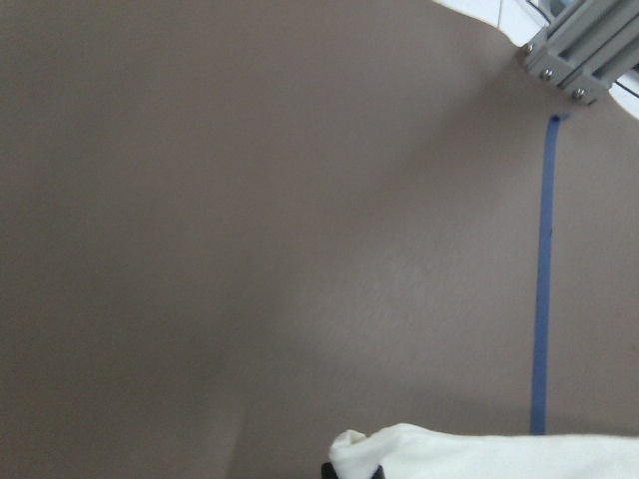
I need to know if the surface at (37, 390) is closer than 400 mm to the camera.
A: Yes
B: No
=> A: Yes
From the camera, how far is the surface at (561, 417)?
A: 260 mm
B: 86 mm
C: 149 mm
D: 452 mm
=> A: 260 mm
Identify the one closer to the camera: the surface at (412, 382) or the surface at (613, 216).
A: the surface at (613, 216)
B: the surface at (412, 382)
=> B: the surface at (412, 382)
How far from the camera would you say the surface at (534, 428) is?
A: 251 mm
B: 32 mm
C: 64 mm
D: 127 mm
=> A: 251 mm
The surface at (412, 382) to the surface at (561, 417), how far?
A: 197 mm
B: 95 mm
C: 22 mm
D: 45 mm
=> B: 95 mm
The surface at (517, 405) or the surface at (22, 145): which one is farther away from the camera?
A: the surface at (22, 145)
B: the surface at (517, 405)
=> B: the surface at (517, 405)
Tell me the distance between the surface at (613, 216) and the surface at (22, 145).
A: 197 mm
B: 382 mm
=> B: 382 mm
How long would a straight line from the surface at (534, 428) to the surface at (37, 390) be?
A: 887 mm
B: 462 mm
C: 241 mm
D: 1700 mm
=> C: 241 mm
